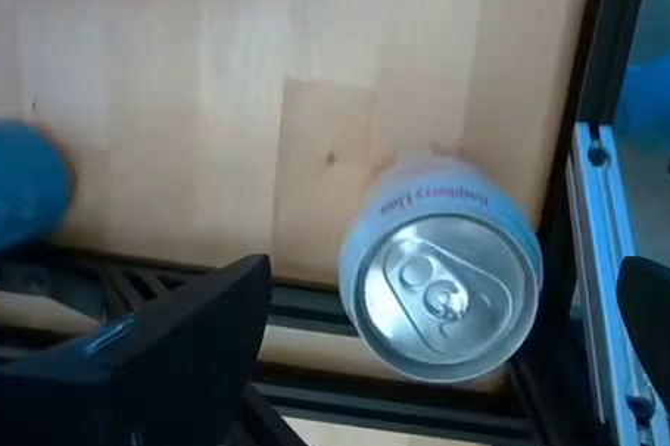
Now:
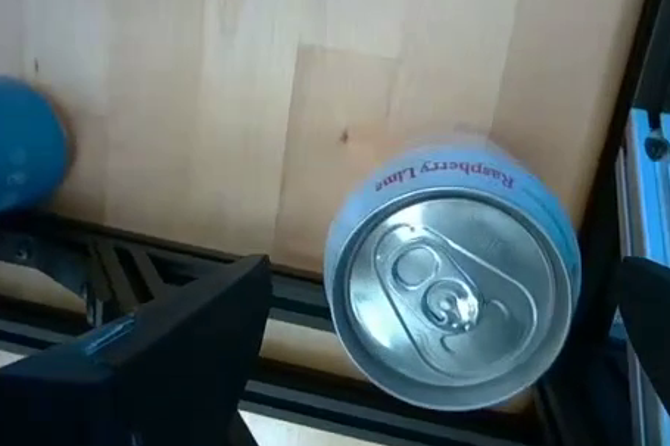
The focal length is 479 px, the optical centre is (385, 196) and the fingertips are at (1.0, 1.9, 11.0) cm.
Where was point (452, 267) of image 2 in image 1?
[446, 270]
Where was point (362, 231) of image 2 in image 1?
[374, 248]
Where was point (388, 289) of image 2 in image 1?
[395, 290]
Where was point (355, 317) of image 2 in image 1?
[369, 314]
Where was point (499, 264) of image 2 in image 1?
[482, 265]
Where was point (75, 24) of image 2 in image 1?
[73, 67]
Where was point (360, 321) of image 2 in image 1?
[372, 317]
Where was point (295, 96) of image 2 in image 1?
[283, 125]
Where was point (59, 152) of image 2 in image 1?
[62, 187]
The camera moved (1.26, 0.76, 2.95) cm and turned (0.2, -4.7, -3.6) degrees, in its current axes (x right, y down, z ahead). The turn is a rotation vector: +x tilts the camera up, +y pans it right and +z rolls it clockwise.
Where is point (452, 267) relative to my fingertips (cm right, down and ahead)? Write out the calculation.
Same point in image 1: (446, 270)
Lens distortion: small
Without the rotation = (446, 270) rotated by (-0.2, 4.7, 3.6) degrees = (482, 278)
Parallax in x = 482 − 452 = 30 px
Pixels from centre = 482 − 385 = 97 px
Depth = (focal length × move right − pixels from centre × move ahead) / parallax = (479 × 1.26 − 97 × 2.95) / 30 = (603.54 − 286.15) / 30 = 317.39 / 30 = 10.6 cm
Right of the camera = (x − centre x) × depth / focal length = (452 − 385) × 10.6 / 479 = 1.5 cm
Down from the camera = (y − centre y) × depth / focal length = (267 − 196) × 10.6 / 479 = 1.6 cm
From the fingertips = (right, down, depth) − fingertips = (1.5, 1.6, 10.6) − (1.0, 1.9, 11.0) = (0.5, -0.3, -0.4) cm
Between the fingers? yes
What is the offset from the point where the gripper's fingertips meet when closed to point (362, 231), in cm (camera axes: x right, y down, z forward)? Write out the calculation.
Same point in image 1: (374, 248)
Lens distortion: small
Without the rotation = (374, 248) rotated by (-0.2, 4.7, 3.6) degrees = (410, 250)
Parallax in x = 410 − 362 = 48 px
Pixels from centre = 410 − 385 = 25 px
Depth = (focal length × move right − pixels from centre × move ahead) / parallax = (479 × 1.26 − 25 × 2.95) / 48 = (603.54 − 73.75) / 48 = 529.79 / 48 = 11.0 cm
Right of the camera = (x − centre x) × depth / focal length = (362 − 385) × 11.0 / 479 = -0.5 cm
Down from the camera = (y − centre y) × depth / focal length = (231 − 196) × 11.0 / 479 = 0.8 cm
From the fingertips = (right, down, depth) − fingertips = (-0.5, 0.8, 11.0) − (1.0, 1.9, 11.0) = (-1.5, -1.1, 0.0) cm
Between the fingers? maybe
